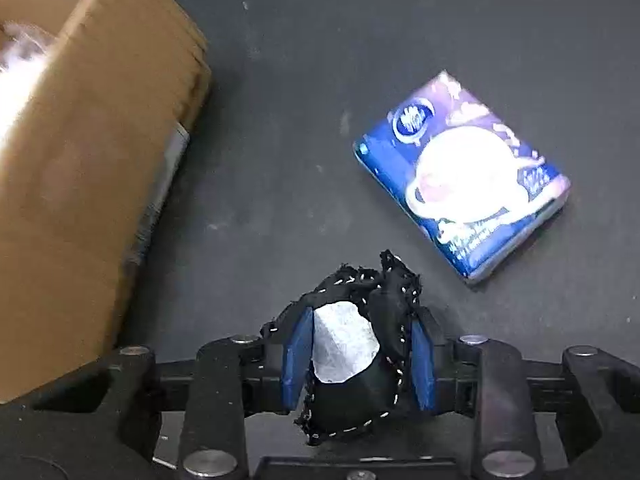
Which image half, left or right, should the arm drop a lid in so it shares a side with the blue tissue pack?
Right
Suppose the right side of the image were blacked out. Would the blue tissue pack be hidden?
Yes
